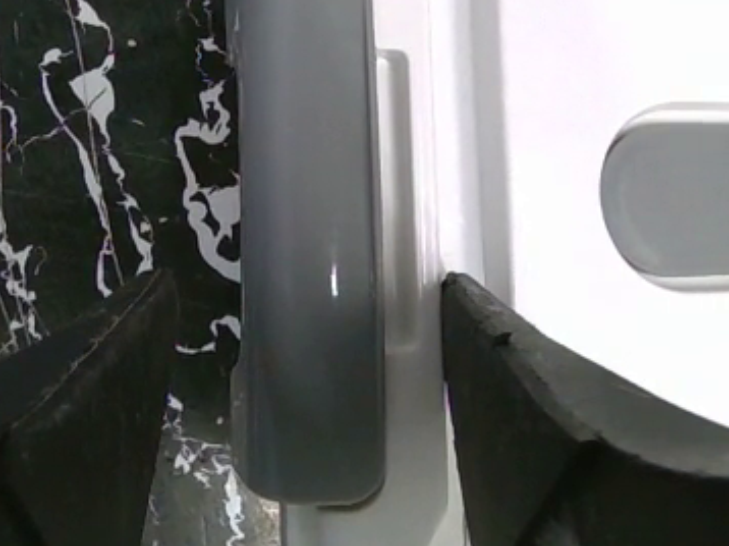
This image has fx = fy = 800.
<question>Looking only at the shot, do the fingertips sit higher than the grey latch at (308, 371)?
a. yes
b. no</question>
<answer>a</answer>
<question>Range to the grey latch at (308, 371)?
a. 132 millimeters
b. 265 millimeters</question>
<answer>a</answer>
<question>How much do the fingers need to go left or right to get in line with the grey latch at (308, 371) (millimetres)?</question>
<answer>right by 1 millimeter</answer>
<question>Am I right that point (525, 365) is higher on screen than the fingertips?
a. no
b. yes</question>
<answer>a</answer>
